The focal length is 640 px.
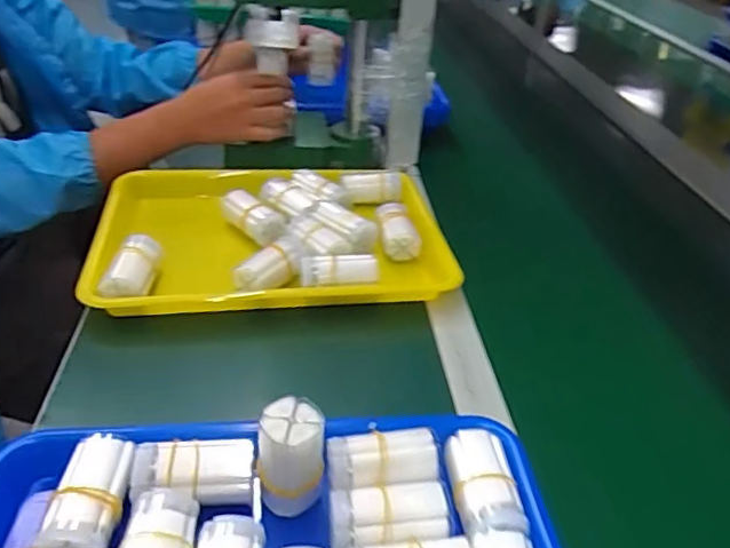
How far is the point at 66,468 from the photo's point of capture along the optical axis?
40.8 centimetres

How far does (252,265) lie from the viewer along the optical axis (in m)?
0.581

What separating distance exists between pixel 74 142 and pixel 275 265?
1.025 feet

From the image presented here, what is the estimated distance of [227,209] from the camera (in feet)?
2.215

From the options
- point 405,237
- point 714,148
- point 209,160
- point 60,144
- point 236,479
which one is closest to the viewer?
point 236,479

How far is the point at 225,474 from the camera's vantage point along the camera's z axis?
15.57 inches

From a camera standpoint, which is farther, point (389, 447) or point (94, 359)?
point (94, 359)

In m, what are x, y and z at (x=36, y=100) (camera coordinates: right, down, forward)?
(-0.500, -0.266, 0.991)

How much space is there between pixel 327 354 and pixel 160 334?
5.66 inches

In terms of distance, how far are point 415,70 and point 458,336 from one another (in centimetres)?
36.4

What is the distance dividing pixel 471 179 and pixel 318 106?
1.177 feet

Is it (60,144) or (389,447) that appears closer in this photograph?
(389,447)

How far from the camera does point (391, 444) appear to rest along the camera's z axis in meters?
0.415

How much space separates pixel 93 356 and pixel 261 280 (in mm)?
148

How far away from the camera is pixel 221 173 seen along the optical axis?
2.445 feet

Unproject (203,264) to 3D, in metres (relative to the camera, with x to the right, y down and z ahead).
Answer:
(-0.199, -0.012, 0.803)

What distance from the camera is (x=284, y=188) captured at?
0.709 meters

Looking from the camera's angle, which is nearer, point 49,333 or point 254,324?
point 254,324

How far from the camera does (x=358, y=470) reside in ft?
1.337

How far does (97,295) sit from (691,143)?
5.872 ft

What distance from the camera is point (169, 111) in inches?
28.74

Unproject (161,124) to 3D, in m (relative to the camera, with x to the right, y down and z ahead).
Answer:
(-0.234, -0.173, 0.744)

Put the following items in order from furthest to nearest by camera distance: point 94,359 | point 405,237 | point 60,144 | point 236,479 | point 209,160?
point 209,160
point 60,144
point 405,237
point 94,359
point 236,479
